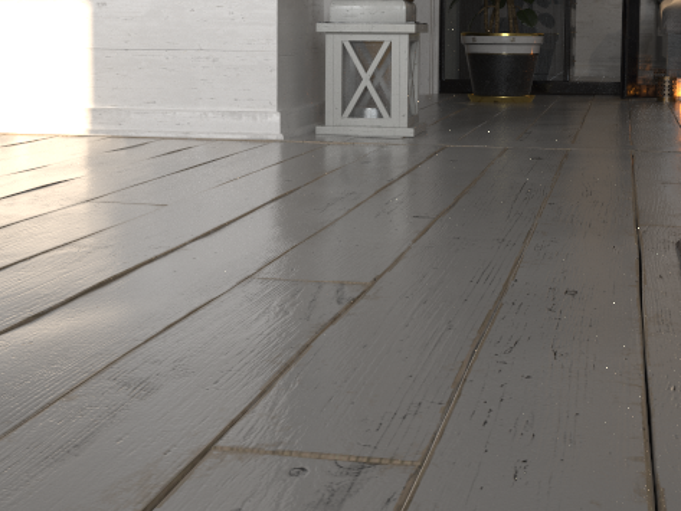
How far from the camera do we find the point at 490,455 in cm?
92

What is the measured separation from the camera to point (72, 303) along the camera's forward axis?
144 cm

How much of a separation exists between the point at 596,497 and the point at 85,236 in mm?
1178

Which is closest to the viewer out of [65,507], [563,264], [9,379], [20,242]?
[65,507]

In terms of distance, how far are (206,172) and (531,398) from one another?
173cm

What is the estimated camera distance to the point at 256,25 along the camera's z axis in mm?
3460

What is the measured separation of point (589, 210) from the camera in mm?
2142

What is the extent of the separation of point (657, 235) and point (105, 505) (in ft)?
4.16

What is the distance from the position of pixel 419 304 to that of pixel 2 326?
45cm

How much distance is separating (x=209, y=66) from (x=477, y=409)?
261 cm

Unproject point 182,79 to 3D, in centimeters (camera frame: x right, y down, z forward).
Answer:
(-44, -49, 353)

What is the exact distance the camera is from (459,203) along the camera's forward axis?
2256 millimetres

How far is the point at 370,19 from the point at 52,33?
91cm

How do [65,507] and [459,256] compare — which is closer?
[65,507]

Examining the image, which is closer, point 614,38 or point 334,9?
point 334,9

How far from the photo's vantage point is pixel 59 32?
3588 millimetres

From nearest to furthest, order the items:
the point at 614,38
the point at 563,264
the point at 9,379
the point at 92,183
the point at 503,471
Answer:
the point at 503,471 → the point at 9,379 → the point at 563,264 → the point at 92,183 → the point at 614,38

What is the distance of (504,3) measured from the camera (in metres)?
5.58

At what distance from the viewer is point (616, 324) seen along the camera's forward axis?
134 cm

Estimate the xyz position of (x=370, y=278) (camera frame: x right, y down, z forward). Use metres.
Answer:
(0.04, 0.03, 1.58)

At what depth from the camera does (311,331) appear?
4.26 feet

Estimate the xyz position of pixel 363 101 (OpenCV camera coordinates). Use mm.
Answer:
(67, -446, 3665)

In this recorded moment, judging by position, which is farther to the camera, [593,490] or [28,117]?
[28,117]
